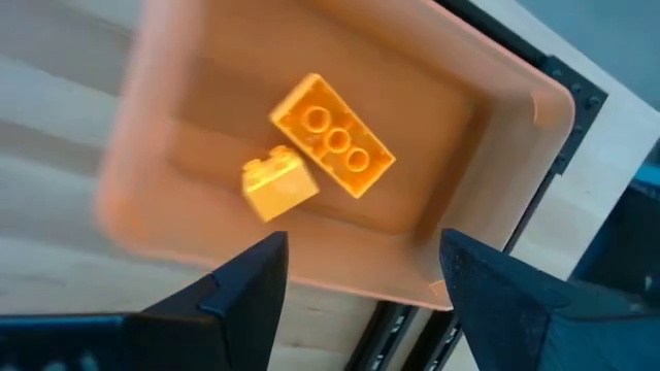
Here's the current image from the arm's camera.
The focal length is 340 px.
So how far away from us is the shallow orange tray seen at (495, 93) in this picture? I need it in centimeters. Digits only.
19.9
From the camera's point of view, how much farther is the surface at (459, 222) than the surface at (34, 82)? I need it in centimeters. Digits only.
7.1
does the surface at (276, 77) exceed 10 centimeters in distance from the camera
Yes.
Tell me the distance from the viewpoint to the surface at (152, 103). I need it in centimeters. Digits only.
17.2
I need to know if the surface at (249, 74) is closer than 7 centimeters to the camera.
No.
Tell me the distance between the camera and the surface at (248, 130). I need it in centimeters. Digits only.
19.1
